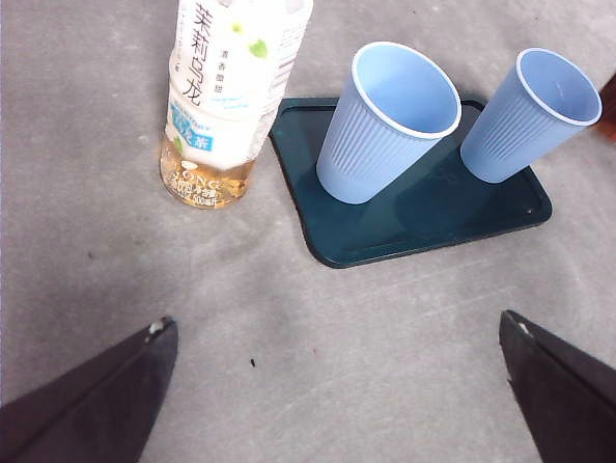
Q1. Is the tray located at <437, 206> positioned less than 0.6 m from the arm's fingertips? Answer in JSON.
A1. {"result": true}

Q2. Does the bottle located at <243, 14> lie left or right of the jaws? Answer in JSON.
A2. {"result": "left"}

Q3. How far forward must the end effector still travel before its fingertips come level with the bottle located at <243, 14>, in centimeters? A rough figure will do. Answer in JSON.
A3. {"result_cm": 12}

